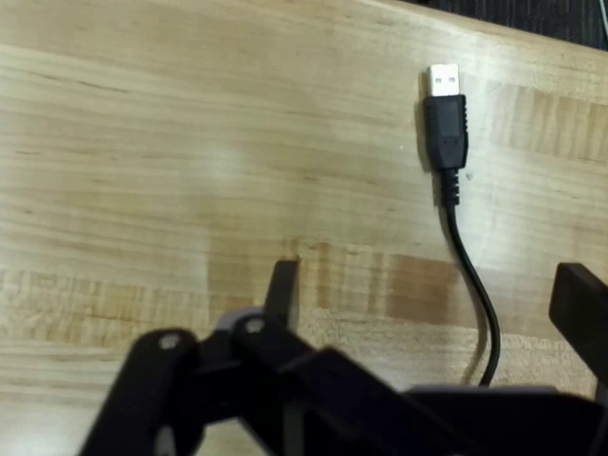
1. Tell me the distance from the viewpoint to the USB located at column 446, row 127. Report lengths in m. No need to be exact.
0.18m
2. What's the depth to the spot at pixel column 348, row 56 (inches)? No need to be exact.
7in
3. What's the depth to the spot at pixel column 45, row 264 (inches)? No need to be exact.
7in
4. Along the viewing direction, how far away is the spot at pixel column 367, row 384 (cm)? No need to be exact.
9cm
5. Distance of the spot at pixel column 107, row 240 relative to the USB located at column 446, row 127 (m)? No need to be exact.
0.14m
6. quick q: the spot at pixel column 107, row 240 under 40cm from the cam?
yes
